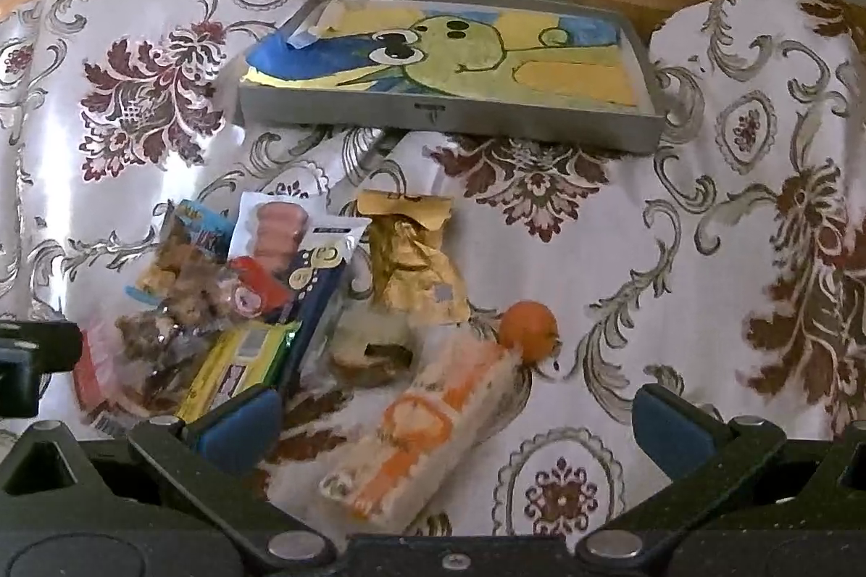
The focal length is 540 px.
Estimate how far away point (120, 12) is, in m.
0.425
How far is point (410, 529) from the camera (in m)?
0.211
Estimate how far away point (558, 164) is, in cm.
39.7
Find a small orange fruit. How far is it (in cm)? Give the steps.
Location: (529, 329)
Endpoints: (506, 311), (555, 351)
Apparent size = sqrt((555 - 506)^2 + (351 - 311)^2) = 63 px
Real size ≈ 3.8 cm
Distance = focal length * real size / apparent size = 540 * 3.8 / 63 = 32.6 cm
